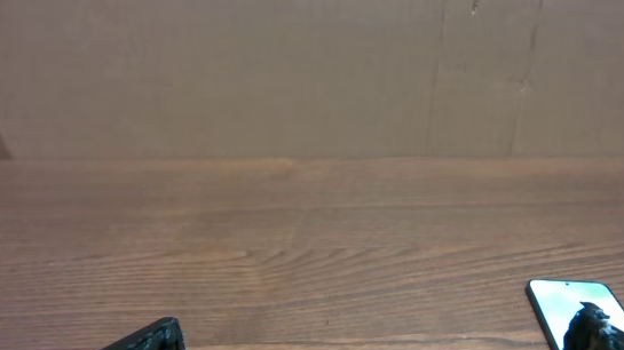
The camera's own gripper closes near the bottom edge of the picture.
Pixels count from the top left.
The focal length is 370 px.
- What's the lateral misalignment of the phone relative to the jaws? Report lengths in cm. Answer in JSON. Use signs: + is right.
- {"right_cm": 17.0}
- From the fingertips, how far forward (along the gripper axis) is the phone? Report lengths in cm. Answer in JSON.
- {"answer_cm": 19.2}
